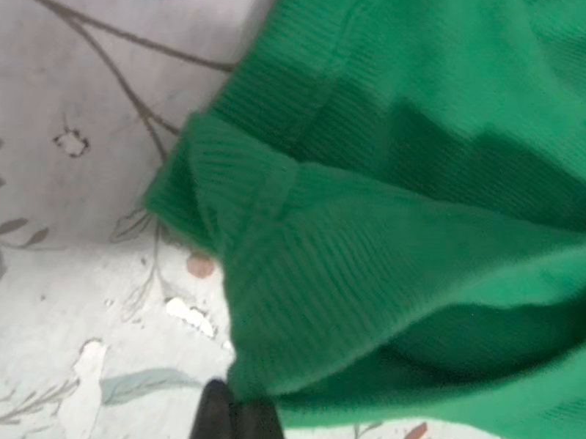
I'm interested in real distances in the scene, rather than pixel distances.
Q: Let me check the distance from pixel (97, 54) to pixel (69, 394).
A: 3.0 inches.
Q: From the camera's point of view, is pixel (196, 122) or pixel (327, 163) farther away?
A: Pixel (327, 163).
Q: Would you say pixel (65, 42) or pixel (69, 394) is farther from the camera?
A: Pixel (69, 394).
